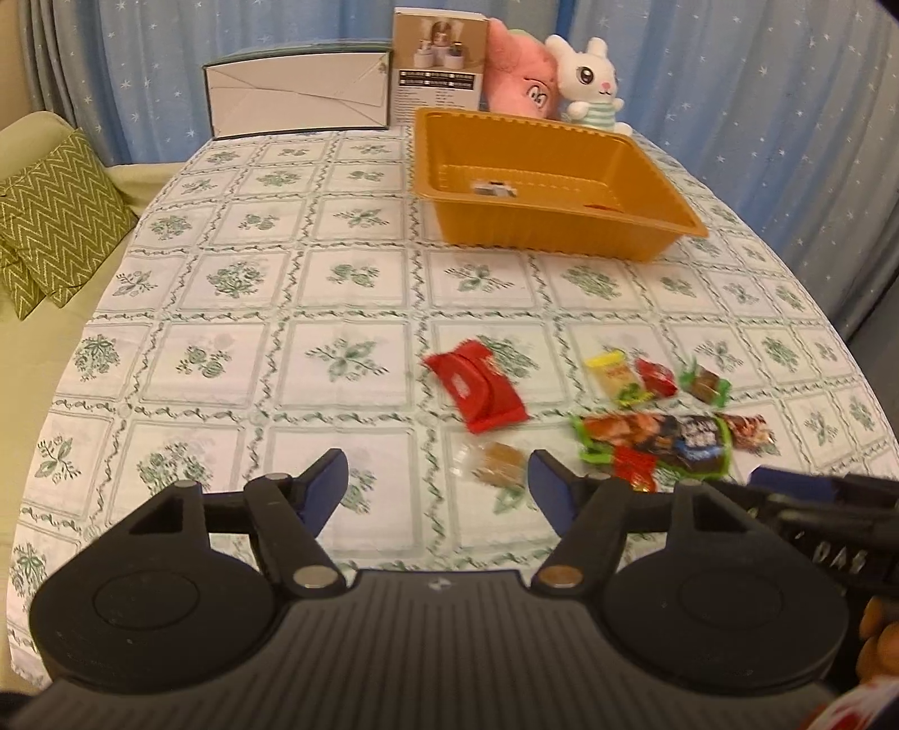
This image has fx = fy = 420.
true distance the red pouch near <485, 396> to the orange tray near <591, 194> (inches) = 13.5
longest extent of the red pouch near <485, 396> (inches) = 2.0
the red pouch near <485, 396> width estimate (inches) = 1.2
